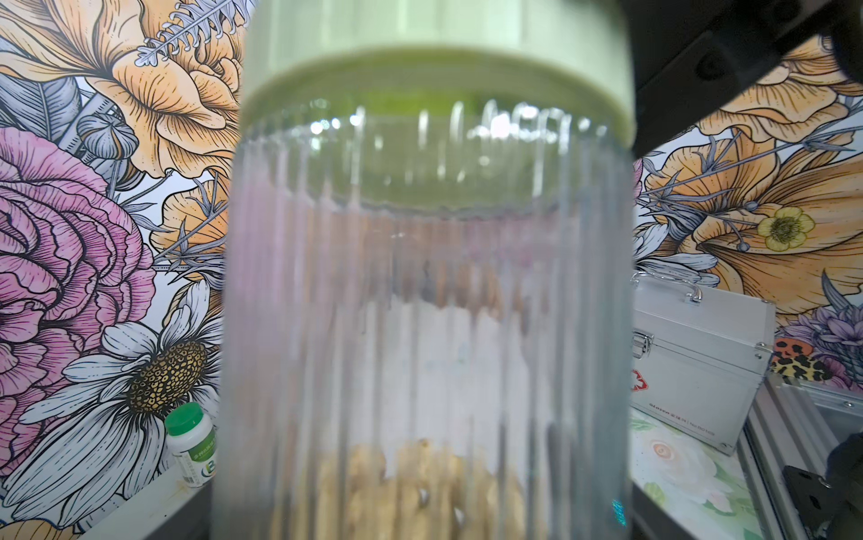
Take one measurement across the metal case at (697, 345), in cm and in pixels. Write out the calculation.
Physical span ~ 21.3 cm
Edges: (678, 429), (710, 288)
Span in the image = sqrt((710 - 678)**2 + (429 - 288)**2) = 145 px
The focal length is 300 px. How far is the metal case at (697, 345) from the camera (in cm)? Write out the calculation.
Depth = focal length * physical span / span in the image = 300 * 21.3 / 145 = 44.1 cm
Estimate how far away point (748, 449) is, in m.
0.42
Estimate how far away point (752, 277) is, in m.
0.51
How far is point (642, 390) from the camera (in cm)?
47.9
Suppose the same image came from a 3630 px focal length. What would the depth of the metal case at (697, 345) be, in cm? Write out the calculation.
Depth = focal length * physical span / span in the image = 3630 * 21.3 / 145 = 533.2 cm
